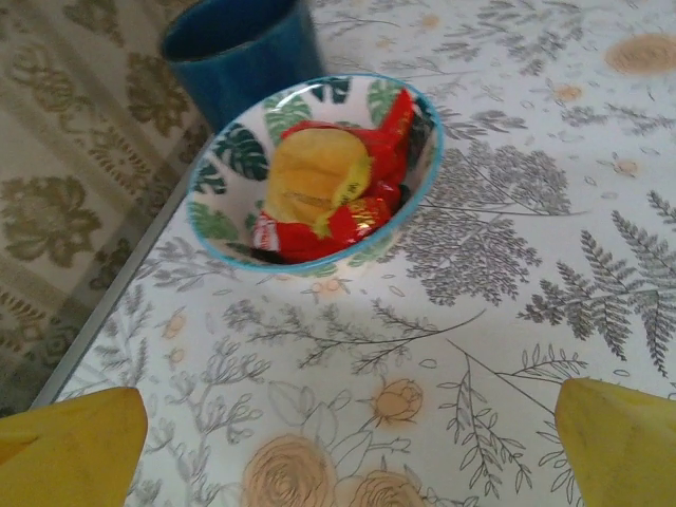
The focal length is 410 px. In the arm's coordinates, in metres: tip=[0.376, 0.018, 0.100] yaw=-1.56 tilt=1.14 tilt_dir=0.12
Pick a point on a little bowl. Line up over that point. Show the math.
Little bowl: pixel (227, 180)
Where the gripper would land: (401, 474)
Offset right in the picture ≈ -0.072 m
Offset up in the picture ≈ 0.134 m
Picture right, in the arm's axes = (cos(yaw), sin(yaw)) = (cos(-1.56), sin(-1.56)) = (0.011, -1.000)
Picture up, in the arm's axes = (-sin(yaw), cos(yaw)) = (1.000, 0.011)
Move = offset right · picture right + offset up · picture up = -0.072 · (0.011, -1.000) + 0.134 · (1.000, 0.011) = (0.133, 0.073) m
New position = tip + move = (0.376, 0.018) + (0.133, 0.073) = (0.509, 0.091) m
Distance to move = √(0.133² + 0.073²) = 0.152 m
Lined up to begin with (within 0.02 m)? 0.152 ≥ 0.02, so no
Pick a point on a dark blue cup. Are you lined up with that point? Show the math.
Dark blue cup: pixel (243, 49)
Where the gripper would land: (401, 474)
Offset right in the picture ≈ -0.049 m
Offset up in the picture ≈ 0.177 m
Picture right, in the arm's axes = (cos(yaw), sin(yaw)) = (cos(-1.56), sin(-1.56)) = (0.011, -1.000)
Picture up, in the arm's axes = (-sin(yaw), cos(yaw)) = (1.000, 0.011)
Move = offset right · picture right + offset up · picture up = -0.049 · (0.011, -1.000) + 0.177 · (1.000, 0.011) = (0.176, 0.051) m
New position = tip + move = (0.376, 0.018) + (0.176, 0.051) = (0.552, 0.069) m
Distance to move = √(0.176² + 0.051²) = 0.183 m
Lined up (within 0.02 m)? 0.183 ≥ 0.02, so no
